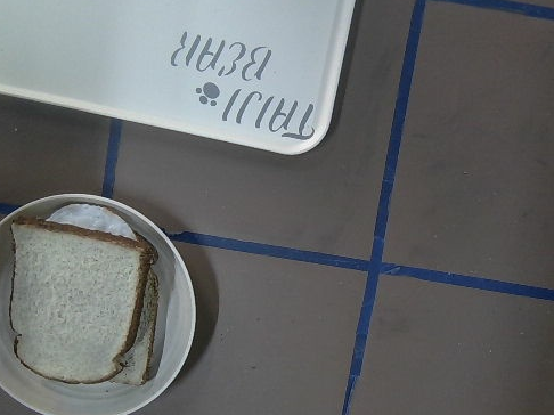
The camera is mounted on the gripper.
Looking at the bread seen at <79, 281>, how wide is it, in cm? Tell me briefly.
roughly 10.8cm

